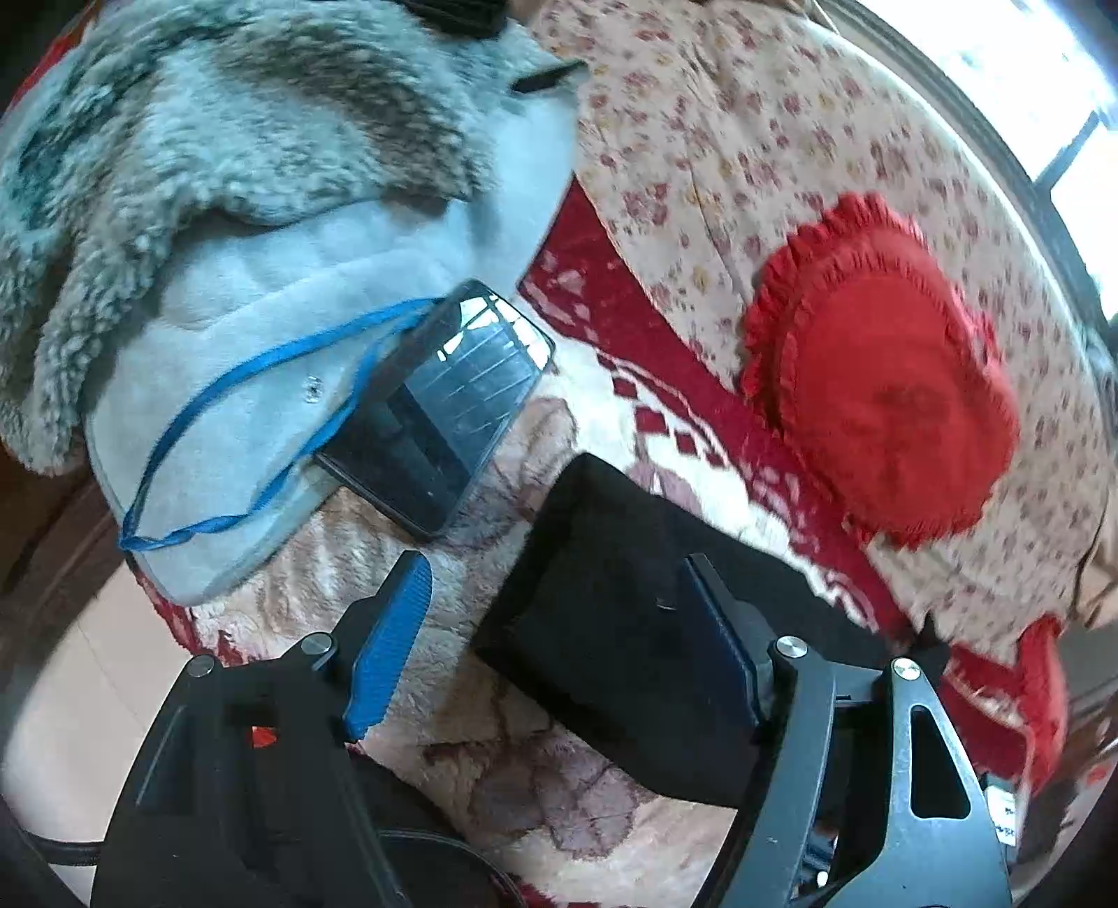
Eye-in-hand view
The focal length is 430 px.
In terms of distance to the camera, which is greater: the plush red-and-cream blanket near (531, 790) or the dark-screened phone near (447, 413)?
The dark-screened phone
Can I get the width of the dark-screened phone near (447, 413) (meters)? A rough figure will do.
0.08 meters
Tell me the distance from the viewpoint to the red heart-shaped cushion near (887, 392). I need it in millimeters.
350 millimeters
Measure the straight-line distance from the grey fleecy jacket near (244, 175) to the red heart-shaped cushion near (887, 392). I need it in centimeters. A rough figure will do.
53 centimeters
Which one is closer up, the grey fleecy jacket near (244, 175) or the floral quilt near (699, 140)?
The grey fleecy jacket
